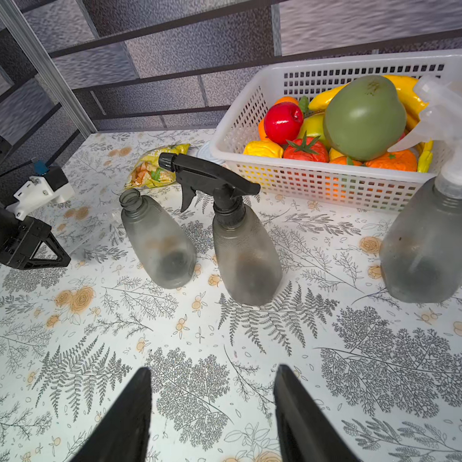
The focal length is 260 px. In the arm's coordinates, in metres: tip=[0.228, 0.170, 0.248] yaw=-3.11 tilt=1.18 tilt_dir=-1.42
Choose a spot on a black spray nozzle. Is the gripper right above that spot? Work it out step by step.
Black spray nozzle: at (200, 175)
Spot straight below the gripper: (274, 437)
Gap right in the picture ~ -0.020 m
Gap up in the picture ~ 0.161 m
Picture right, in the arm's axes = (cos(yaw), sin(yaw)) = (cos(-3.11), sin(-3.11)) = (-1.000, -0.032)
Picture up, in the arm's axes = (-sin(yaw), cos(yaw)) = (0.032, -1.000)
Move = gap right * picture right + gap up * picture up = -0.020 * (-1.000, -0.032) + 0.161 * (0.032, -1.000) = (0.025, -0.160) m
New position = tip + move = (0.228, 0.170) + (0.025, -0.160) = (0.253, 0.010) m
Distance to move = sqrt(0.025**2 + (-0.160)**2) = 0.162 m
Lined up (within 0.02 m)? 0.162 >= 0.02, so no
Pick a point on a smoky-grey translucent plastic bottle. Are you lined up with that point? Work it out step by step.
Smoky-grey translucent plastic bottle: at (436, 231)
Spot straight below the gripper: (274, 437)
Gap right in the picture ~ 0.174 m
Gap up in the picture ~ 0.129 m
Picture right, in the arm's axes = (cos(yaw), sin(yaw)) = (cos(-3.11), sin(-3.11)) = (-1.000, -0.032)
Picture up, in the arm's axes = (-sin(yaw), cos(yaw)) = (0.032, -1.000)
Move = gap right * picture right + gap up * picture up = 0.174 * (-1.000, -0.032) + 0.129 * (0.032, -1.000) = (-0.170, -0.135) m
New position = tip + move = (0.228, 0.170) + (-0.170, -0.135) = (0.058, 0.035) m
Distance to move = sqrt((-0.170)**2 + (-0.135)**2) = 0.217 m
Lined up (within 0.02 m)? 0.217 >= 0.02, so no
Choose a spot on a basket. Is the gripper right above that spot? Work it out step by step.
Basket: at (349, 185)
Spot straight below the gripper: (274, 437)
Gap right in the picture ~ 0.144 m
Gap up in the picture ~ 0.248 m
Picture right, in the arm's axes = (cos(yaw), sin(yaw)) = (cos(-3.11), sin(-3.11)) = (-1.000, -0.032)
Picture up, in the arm's axes = (-sin(yaw), cos(yaw)) = (0.032, -1.000)
Move = gap right * picture right + gap up * picture up = 0.144 * (-1.000, -0.032) + 0.248 * (0.032, -1.000) = (-0.136, -0.253) m
New position = tip + move = (0.228, 0.170) + (-0.136, -0.253) = (0.092, -0.083) m
Distance to move = sqrt((-0.136)**2 + (-0.253)**2) = 0.287 m
Lined up (within 0.02 m)? 0.287 >= 0.02, so no
